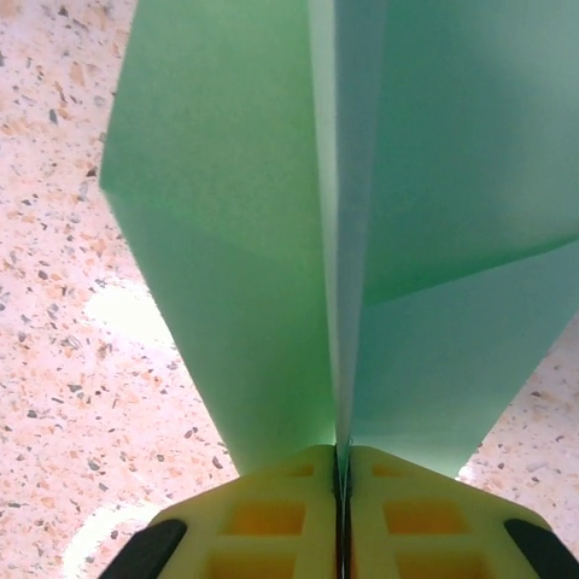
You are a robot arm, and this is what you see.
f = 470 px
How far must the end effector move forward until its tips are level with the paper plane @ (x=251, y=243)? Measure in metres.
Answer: 0.009m.
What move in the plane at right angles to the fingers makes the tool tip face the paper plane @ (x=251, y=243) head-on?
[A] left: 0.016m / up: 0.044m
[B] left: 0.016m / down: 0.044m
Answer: A
